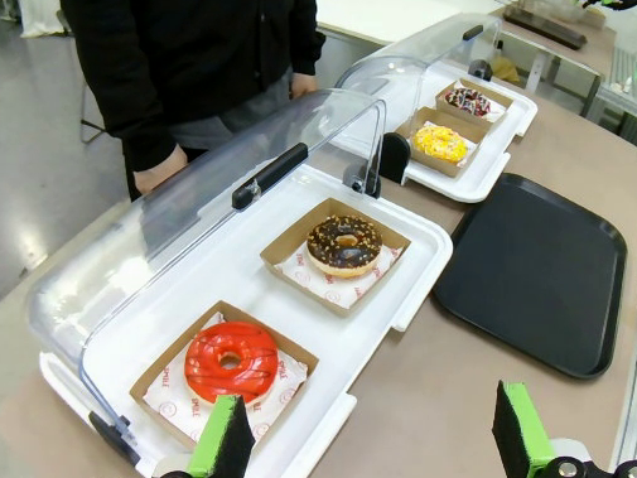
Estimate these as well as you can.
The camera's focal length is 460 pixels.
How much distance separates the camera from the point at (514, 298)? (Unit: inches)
21.9 inches.
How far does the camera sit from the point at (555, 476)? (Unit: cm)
8.1 centimetres.
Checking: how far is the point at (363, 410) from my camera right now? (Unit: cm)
44.1 centimetres.
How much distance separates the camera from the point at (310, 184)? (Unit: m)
0.665 metres.
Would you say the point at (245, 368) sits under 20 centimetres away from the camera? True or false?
False.
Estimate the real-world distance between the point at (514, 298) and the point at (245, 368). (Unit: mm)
356 millimetres.
